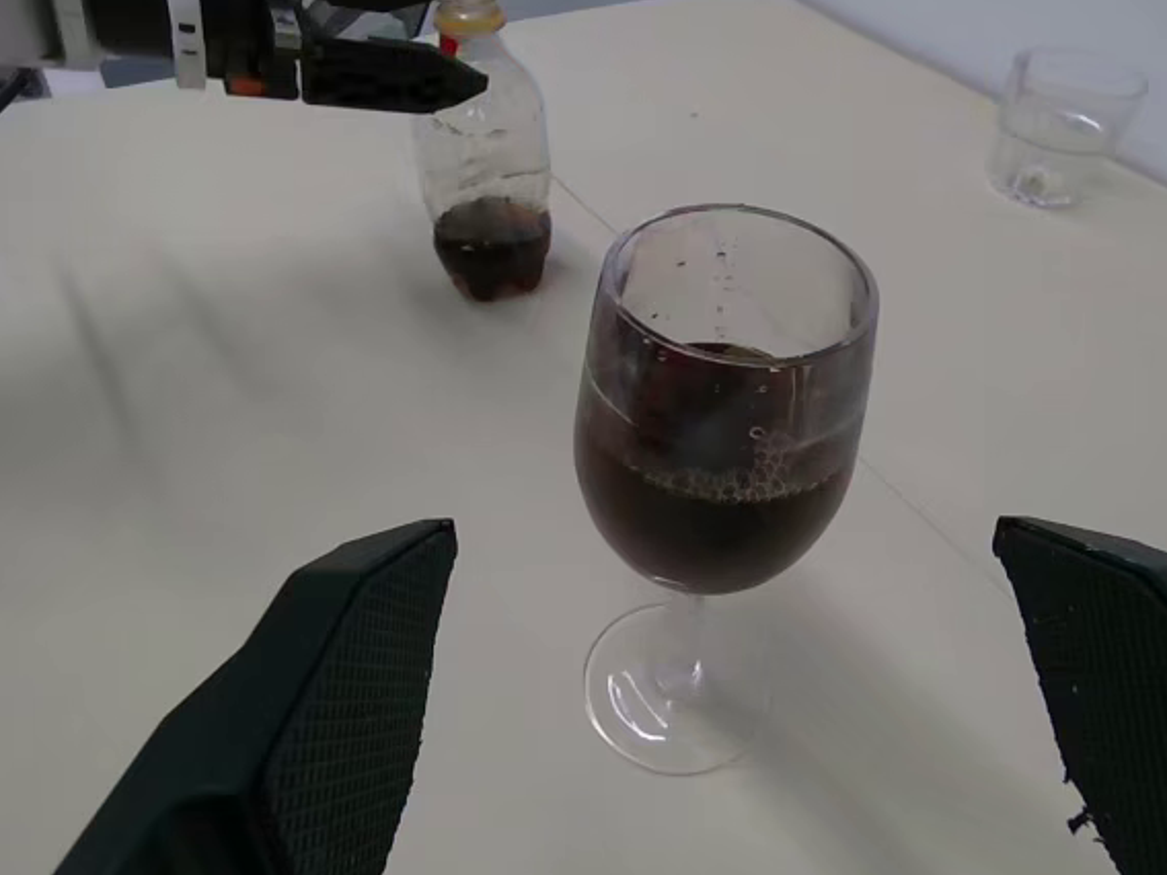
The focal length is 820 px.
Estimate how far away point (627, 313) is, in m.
0.173
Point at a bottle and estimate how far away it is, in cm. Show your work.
Position in the image: (483, 157)
Opposite edges: (415, 142), (546, 129)
Size in pixels = √((546 - 415)² + (142 - 129)²) = 132 px
Physical size ≈ 6.6 cm
Distance from the camera = focal length · physical size / size in pixels = 820 · 6.6 / 132 = 41.0 cm
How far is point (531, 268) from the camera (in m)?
0.451
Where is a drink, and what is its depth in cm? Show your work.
Position in the image: (494, 241)
Opposite edges: (436, 249), (547, 249)
Size in pixels = 547 - 436 = 111 px
Physical size ≈ 5.9 cm
Distance from the camera = focal length · physical size / size in pixels = 820 · 5.9 / 111 = 43.6 cm
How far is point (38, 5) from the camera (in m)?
0.285
